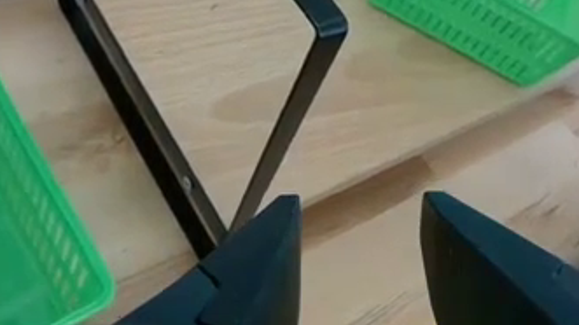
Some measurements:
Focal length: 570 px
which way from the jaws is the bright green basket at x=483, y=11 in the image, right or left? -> right
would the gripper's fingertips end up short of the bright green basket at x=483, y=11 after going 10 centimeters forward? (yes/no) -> yes
